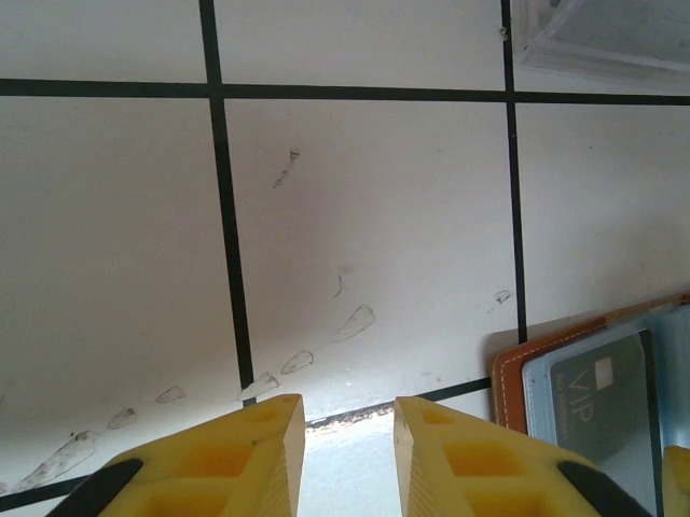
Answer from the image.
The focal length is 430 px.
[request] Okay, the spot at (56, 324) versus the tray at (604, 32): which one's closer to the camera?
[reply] Going with the spot at (56, 324).
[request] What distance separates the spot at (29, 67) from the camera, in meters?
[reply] It's about 0.101 meters away.
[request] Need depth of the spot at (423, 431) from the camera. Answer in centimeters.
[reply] It's 7.3 centimeters away.
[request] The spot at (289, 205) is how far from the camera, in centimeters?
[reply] It's roughly 12.5 centimeters from the lens.
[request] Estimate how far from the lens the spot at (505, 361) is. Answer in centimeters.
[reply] Roughly 14.7 centimeters from the viewpoint.
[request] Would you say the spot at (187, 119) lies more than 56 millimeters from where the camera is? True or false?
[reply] true
